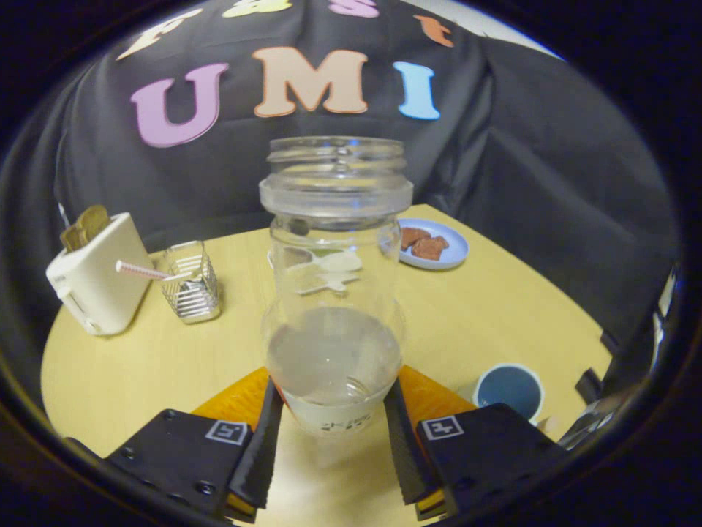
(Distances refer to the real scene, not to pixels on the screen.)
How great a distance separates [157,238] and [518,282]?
98.5 cm

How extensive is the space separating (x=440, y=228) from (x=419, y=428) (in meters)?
0.57

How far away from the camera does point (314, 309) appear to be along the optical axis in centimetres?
7.7

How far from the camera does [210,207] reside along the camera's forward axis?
1.989ft

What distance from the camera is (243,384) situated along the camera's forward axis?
3.99 inches

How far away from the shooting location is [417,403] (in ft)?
0.29

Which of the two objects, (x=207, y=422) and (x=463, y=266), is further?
(x=463, y=266)

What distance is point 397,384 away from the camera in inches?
4.29

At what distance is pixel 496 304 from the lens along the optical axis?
14.23 inches

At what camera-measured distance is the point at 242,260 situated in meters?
0.46

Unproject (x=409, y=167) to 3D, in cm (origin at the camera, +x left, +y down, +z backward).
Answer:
(-21.5, -39.8, -79.3)

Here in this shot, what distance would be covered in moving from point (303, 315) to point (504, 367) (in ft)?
0.63

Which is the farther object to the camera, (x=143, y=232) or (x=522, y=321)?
(x=143, y=232)

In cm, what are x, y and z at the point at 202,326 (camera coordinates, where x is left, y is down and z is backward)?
(21.8, 10.4, -29.3)

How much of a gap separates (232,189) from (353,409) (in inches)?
27.67

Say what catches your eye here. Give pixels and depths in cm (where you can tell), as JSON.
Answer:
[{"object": "cup", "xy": [510, 389], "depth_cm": 16.3}, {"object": "orange coaster", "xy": [235, 402], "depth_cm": 8.4}, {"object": "cream toaster", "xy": [97, 274]}, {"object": "wire basket", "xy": [192, 287]}, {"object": "round pale wooden table", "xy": [140, 366]}, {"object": "blue plate", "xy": [457, 248], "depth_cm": 51.1}]

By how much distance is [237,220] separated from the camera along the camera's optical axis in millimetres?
663

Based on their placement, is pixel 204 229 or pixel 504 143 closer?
pixel 204 229
